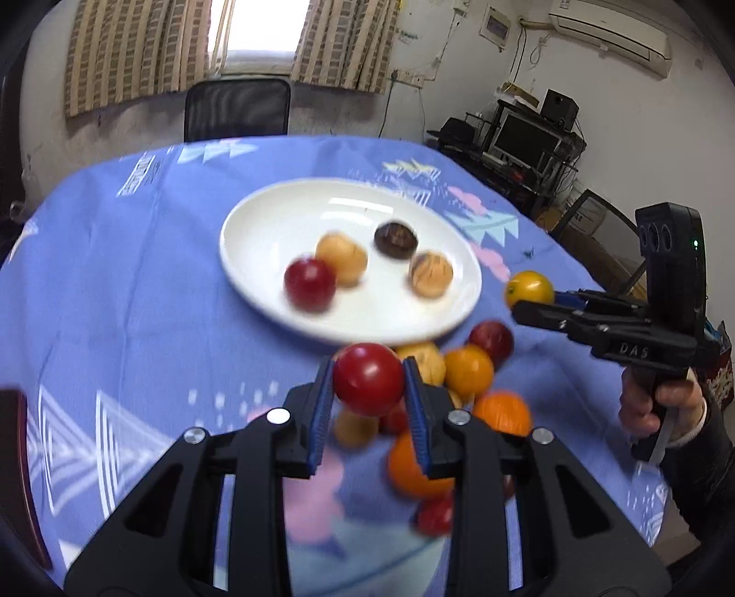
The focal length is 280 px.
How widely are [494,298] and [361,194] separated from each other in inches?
8.39

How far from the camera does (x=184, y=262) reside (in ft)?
0.760

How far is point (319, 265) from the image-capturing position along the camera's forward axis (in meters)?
0.205

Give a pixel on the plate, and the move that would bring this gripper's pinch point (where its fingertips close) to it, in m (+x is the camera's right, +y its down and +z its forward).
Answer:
(257, 221), offset (-0.116, -0.110, 0.147)

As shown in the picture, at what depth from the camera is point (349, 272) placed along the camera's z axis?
0.775ft

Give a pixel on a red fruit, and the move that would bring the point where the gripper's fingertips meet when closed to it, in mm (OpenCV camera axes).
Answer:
(369, 378), offset (1, -2, -25)

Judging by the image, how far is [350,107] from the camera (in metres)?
1.244

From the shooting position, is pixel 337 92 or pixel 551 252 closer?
pixel 551 252

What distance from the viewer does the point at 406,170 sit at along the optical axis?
1.692 feet

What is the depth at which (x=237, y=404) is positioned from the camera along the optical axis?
15.9 cm

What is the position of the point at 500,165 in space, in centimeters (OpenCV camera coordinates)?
(69.6, -65.9, 124.4)

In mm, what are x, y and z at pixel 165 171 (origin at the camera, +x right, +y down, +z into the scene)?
(-338, -201, 353)

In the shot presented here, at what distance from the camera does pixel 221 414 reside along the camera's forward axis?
15.0 centimetres

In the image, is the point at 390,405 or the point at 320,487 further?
the point at 320,487

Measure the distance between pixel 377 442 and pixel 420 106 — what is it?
1729mm

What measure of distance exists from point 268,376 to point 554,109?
1834 millimetres

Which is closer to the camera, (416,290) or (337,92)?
(416,290)

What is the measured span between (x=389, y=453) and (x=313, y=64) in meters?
1.353

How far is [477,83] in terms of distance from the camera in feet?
4.434
